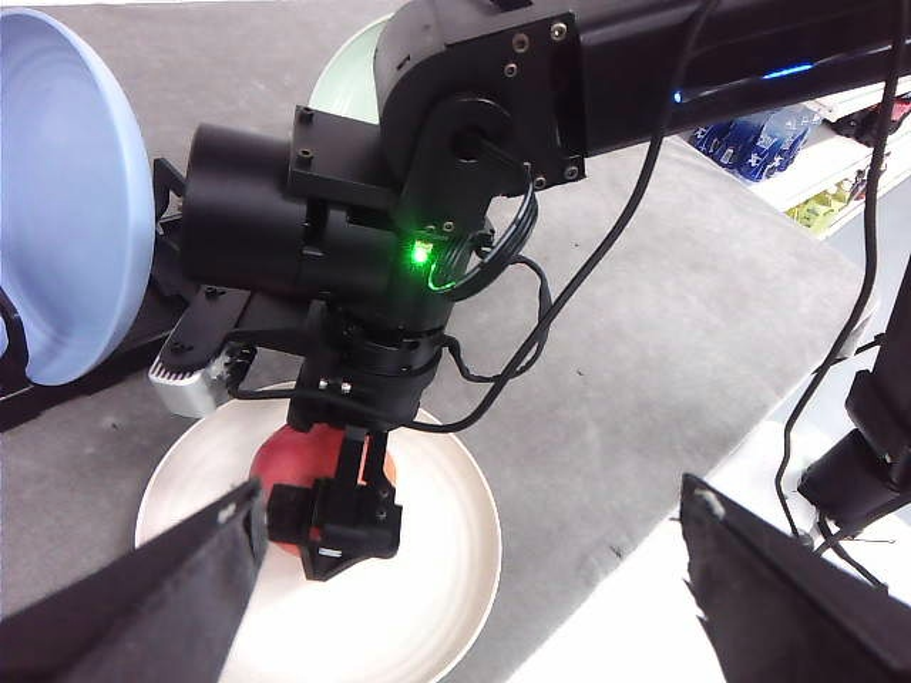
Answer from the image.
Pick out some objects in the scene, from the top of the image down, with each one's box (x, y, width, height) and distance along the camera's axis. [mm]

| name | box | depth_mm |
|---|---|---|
| light blue plate | [0, 10, 154, 376] | 377 |
| white plate | [309, 14, 82, 110] | 582 |
| blue plastic package | [737, 107, 63, 75] | 1747 |
| white plate | [135, 401, 366, 282] | 367 |

